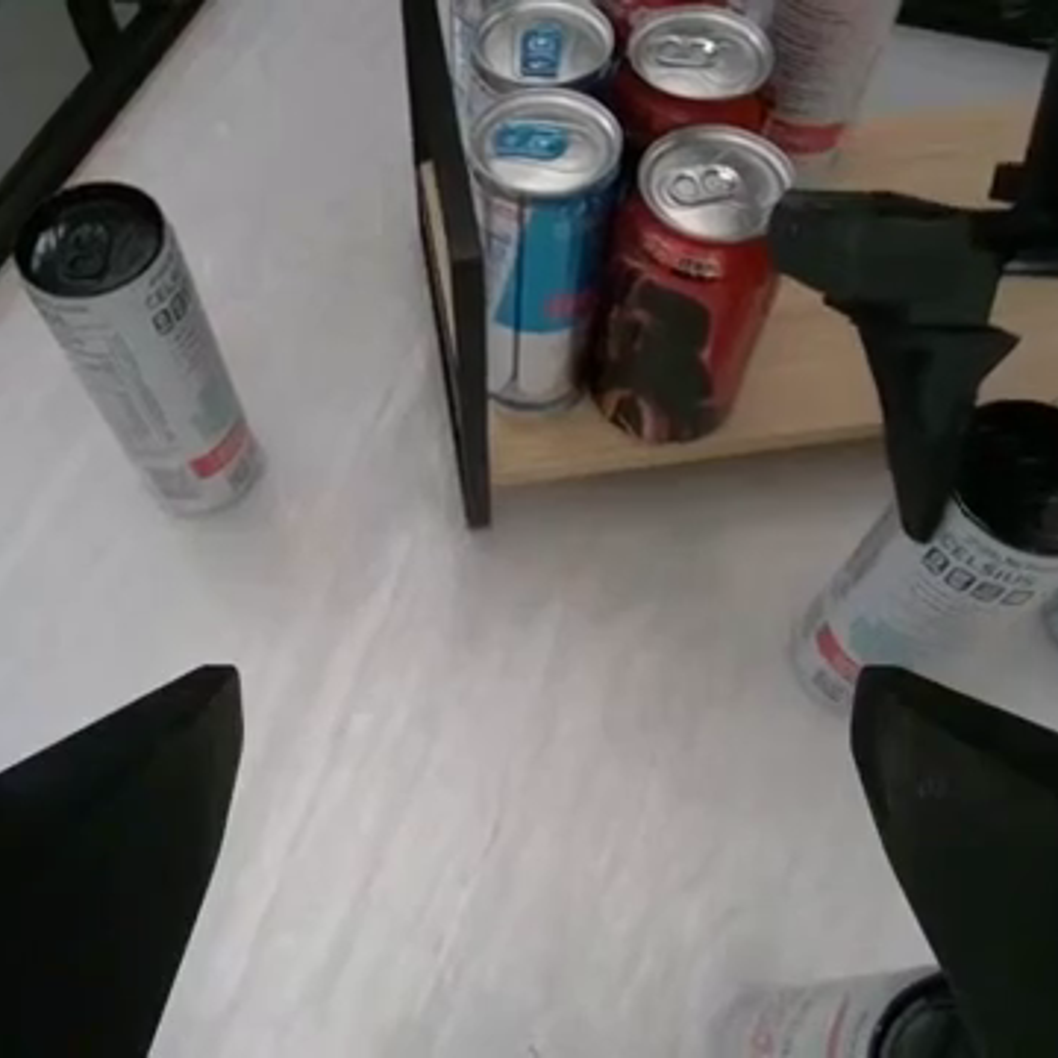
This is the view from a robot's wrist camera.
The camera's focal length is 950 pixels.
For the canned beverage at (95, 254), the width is 5.1 cm.
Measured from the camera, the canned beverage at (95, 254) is 33.1 cm away.
